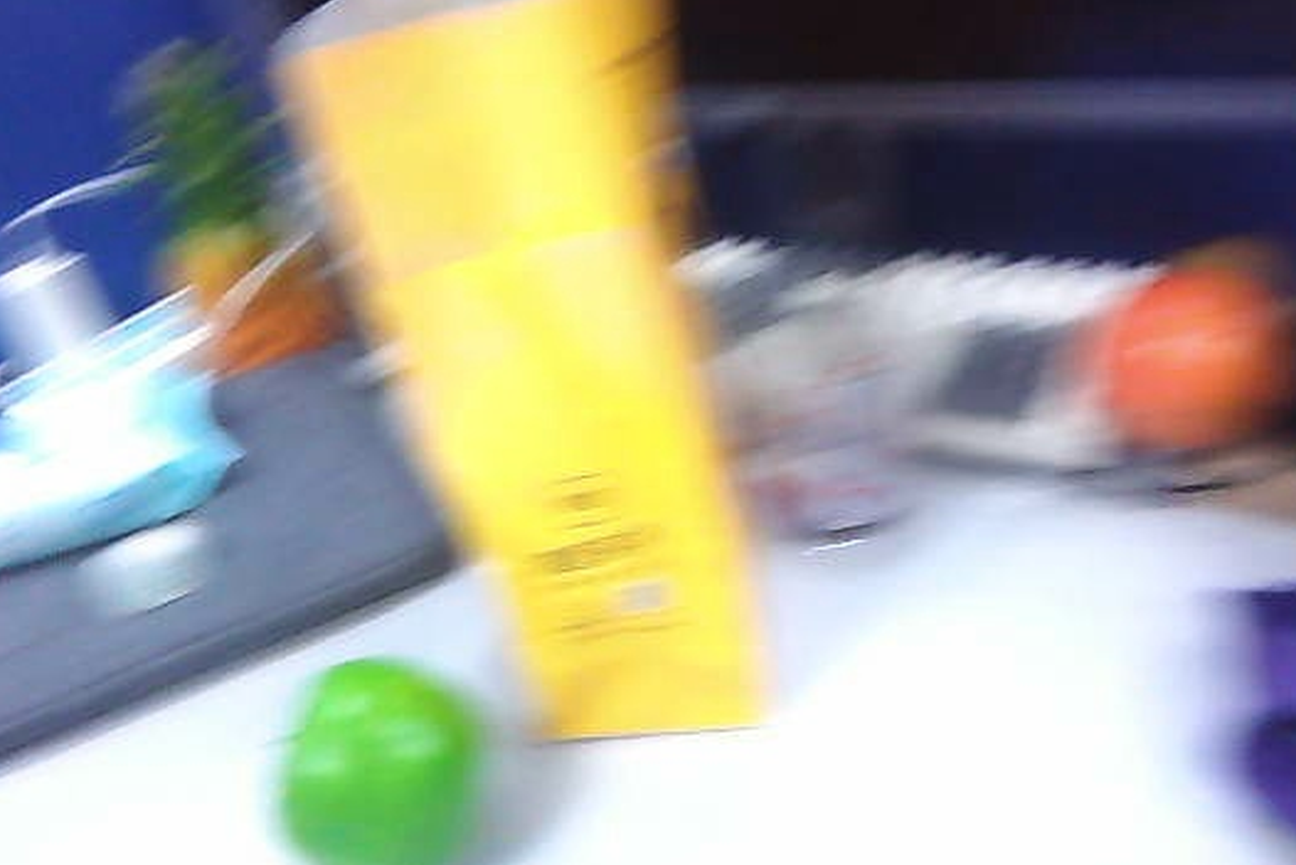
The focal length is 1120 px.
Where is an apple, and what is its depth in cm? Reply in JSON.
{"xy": [380, 765], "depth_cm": 38.0}
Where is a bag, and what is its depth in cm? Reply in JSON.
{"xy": [535, 341], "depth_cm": 35.9}
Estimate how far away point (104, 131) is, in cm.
85.3
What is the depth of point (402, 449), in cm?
64.4
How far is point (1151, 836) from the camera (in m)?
0.382
